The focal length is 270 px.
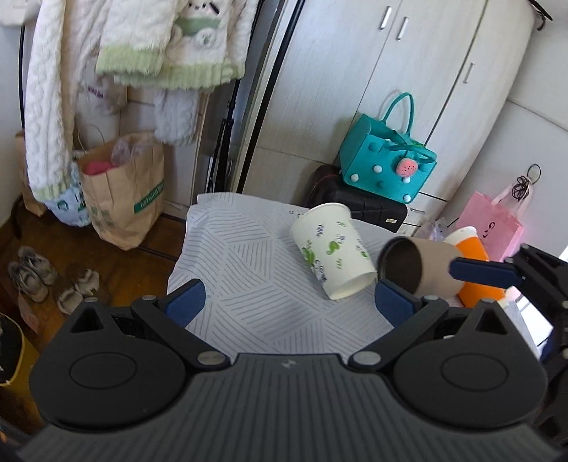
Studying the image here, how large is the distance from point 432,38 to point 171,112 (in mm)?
937

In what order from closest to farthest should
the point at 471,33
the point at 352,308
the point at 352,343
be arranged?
the point at 352,343, the point at 352,308, the point at 471,33

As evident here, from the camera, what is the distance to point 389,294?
0.12 m

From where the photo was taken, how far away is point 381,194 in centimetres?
85.7

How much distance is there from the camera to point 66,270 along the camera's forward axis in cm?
72.6

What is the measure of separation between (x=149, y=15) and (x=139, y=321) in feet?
1.39

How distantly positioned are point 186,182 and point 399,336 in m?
1.14

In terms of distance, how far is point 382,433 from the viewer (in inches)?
1.38

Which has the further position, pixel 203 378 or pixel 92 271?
pixel 92 271

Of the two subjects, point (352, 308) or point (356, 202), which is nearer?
point (352, 308)

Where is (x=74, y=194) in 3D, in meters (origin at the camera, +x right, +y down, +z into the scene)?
(-0.720, -0.082, 0.686)

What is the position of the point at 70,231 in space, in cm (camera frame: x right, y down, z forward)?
(-94.7, 5.5, 88.0)

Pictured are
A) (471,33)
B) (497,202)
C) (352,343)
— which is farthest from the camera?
(497,202)

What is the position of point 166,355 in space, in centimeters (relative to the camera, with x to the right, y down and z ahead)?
(-3.1, 3.5, 5.7)

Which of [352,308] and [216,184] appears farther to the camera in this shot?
[216,184]

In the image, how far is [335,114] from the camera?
0.86 metres

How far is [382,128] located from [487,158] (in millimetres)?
662

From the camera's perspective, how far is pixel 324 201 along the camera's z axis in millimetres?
855

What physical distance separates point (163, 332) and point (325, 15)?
0.88 metres

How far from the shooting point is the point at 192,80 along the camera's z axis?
461 mm

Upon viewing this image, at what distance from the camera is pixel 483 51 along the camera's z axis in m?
0.68

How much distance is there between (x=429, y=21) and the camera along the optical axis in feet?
2.07

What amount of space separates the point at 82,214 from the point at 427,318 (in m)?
1.03
